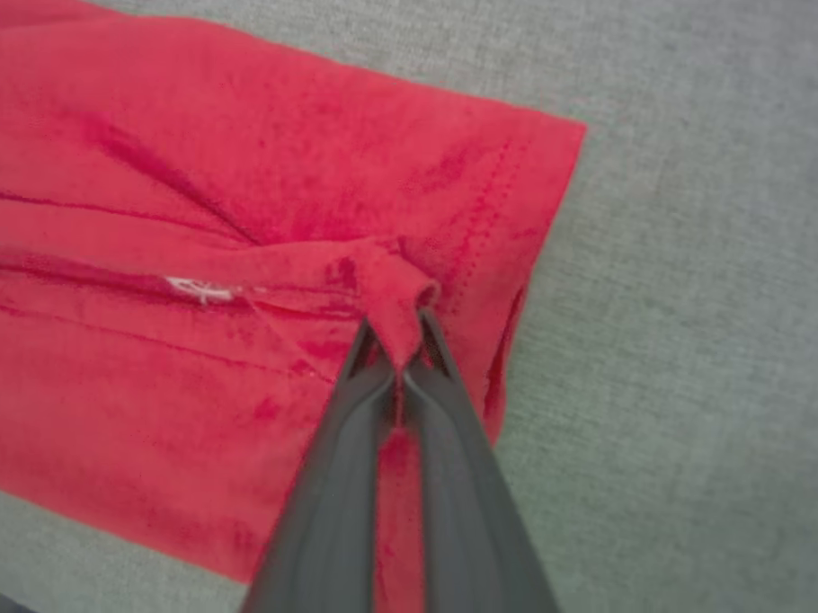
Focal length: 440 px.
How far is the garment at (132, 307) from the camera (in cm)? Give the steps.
Physical span ≈ 14.2 cm
Edge pixels: (75, 518), (210, 24)
Span in pixels = √((210 − 75)² + (518 − 24)²) = 512 px
Depth = focal length × physical span / span in pixels = 440 × 14.2 / 512 = 12.2 cm
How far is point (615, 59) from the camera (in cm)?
11.7
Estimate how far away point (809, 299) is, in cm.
10.9
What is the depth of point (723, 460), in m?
0.109
